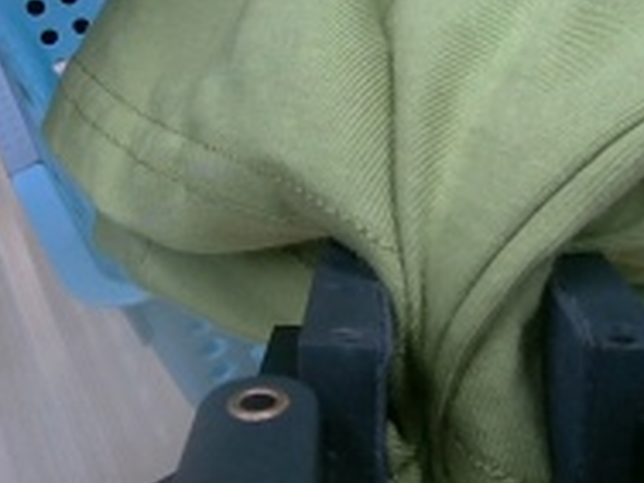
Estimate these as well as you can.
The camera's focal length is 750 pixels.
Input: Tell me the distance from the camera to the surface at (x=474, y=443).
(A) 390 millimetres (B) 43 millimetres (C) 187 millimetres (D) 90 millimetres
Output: (D) 90 millimetres
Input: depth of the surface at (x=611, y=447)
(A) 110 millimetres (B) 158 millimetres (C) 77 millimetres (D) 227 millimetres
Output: (C) 77 millimetres
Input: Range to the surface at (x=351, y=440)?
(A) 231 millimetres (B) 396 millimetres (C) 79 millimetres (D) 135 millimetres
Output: (C) 79 millimetres
